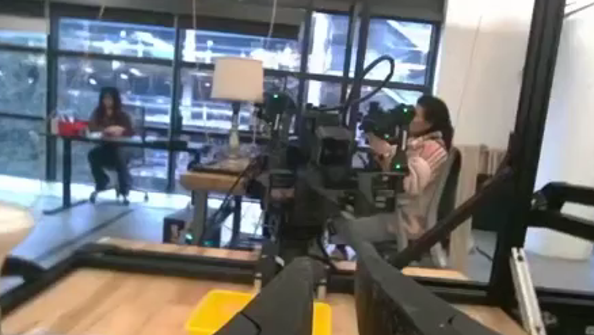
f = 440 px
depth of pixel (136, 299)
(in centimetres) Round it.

It's roughly 64 cm from the lens.

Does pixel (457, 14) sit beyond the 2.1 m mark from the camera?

yes

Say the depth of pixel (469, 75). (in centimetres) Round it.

Around 418 cm.

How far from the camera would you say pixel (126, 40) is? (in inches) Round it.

172 in.

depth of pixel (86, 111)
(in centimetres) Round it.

Roughly 437 cm from the viewpoint.

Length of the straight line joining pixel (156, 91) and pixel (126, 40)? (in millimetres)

That's roughly 575 mm.

